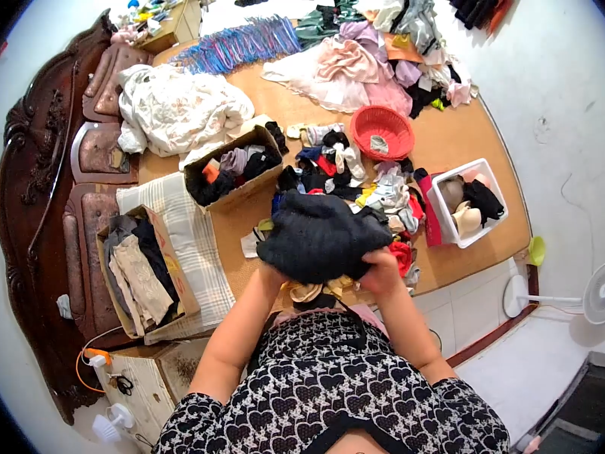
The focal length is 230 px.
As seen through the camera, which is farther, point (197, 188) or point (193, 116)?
point (193, 116)

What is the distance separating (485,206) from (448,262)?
29.9cm

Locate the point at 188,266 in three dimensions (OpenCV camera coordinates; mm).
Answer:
(-441, 154, 814)

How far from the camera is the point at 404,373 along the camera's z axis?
0.713 feet

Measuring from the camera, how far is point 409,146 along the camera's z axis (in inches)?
35.28

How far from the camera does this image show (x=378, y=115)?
0.939 meters

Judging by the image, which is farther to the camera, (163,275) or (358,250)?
(163,275)

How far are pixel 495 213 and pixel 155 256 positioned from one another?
4.153 feet

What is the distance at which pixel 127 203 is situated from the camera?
0.805m

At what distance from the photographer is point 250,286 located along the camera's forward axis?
402 mm

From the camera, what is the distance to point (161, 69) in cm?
86.2

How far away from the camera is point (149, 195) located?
834 millimetres

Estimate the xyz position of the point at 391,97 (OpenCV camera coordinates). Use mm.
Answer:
(425, -625, 940)

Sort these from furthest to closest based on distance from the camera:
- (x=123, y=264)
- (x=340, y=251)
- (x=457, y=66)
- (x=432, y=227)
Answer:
1. (x=457, y=66)
2. (x=432, y=227)
3. (x=123, y=264)
4. (x=340, y=251)

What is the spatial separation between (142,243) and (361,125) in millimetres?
1014

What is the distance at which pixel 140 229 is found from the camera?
2.204 ft

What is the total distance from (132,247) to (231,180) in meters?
0.414

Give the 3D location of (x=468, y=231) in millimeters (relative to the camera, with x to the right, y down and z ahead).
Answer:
(631, 18, 725)

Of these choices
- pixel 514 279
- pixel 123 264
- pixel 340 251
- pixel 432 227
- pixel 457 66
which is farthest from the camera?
pixel 514 279

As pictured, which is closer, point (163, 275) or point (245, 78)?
point (163, 275)

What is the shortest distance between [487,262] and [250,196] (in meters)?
1.146

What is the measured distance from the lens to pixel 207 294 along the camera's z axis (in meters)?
0.808

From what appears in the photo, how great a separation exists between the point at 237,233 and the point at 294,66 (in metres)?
0.901
